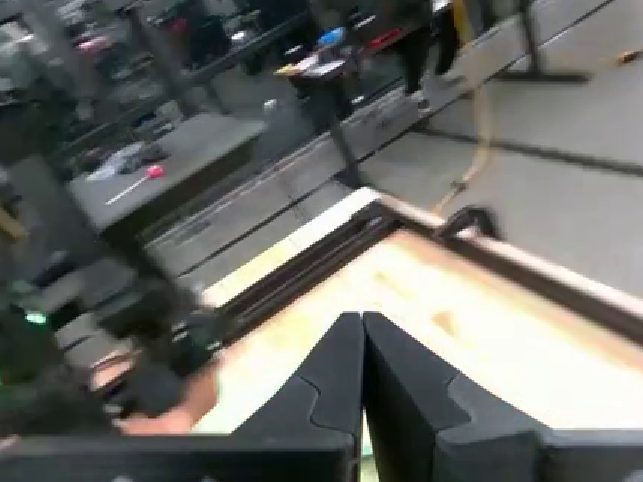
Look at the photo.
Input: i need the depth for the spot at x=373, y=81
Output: 315.0 centimeters.
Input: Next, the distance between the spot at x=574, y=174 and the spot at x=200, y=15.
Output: Straight line: 243.6 centimeters.
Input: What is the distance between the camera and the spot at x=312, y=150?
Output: It's roughly 343.5 centimeters from the lens.
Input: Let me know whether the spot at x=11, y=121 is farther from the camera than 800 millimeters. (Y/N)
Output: N
